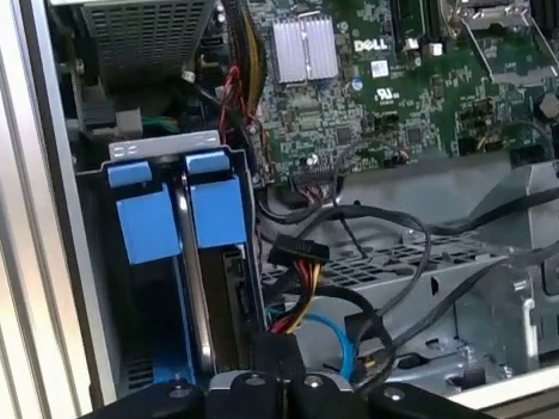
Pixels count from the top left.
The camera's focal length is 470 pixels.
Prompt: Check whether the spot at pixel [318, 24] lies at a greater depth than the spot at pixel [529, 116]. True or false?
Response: False.

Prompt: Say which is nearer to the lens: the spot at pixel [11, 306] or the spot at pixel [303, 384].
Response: The spot at pixel [303, 384].

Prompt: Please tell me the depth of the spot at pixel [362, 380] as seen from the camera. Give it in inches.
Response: 9.8 inches.

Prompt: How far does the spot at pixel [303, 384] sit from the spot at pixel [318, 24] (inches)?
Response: 11.1 inches.

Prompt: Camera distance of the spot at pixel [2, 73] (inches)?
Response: 12.1 inches.

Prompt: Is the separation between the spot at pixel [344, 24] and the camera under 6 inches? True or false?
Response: False.

